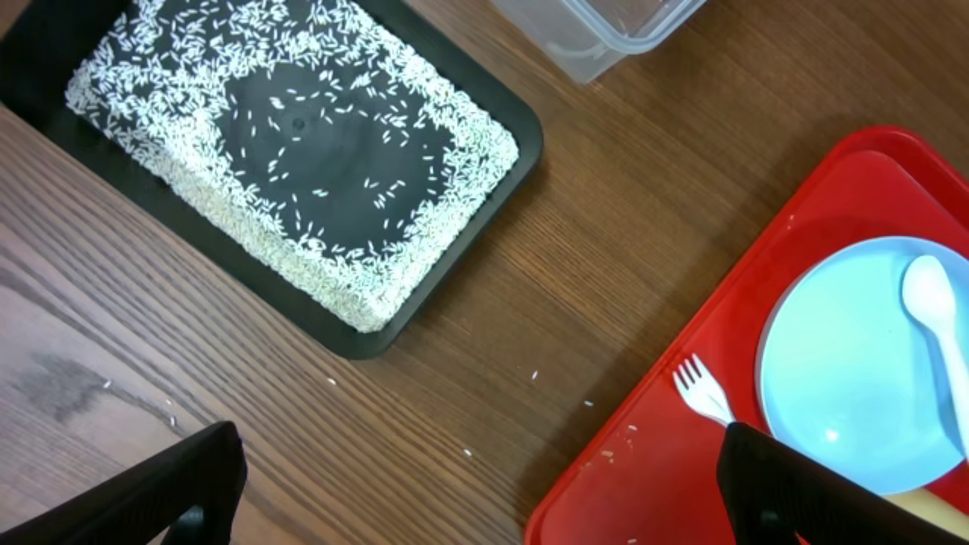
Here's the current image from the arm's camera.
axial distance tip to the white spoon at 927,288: 235 millimeters
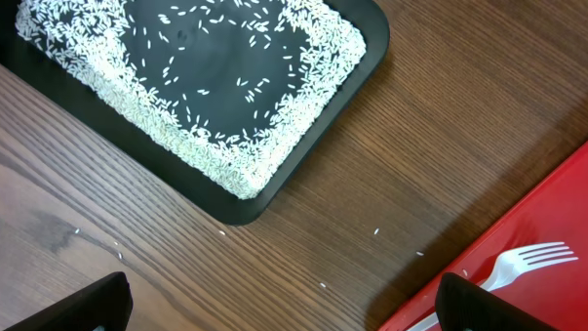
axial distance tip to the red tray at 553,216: 146 millimeters
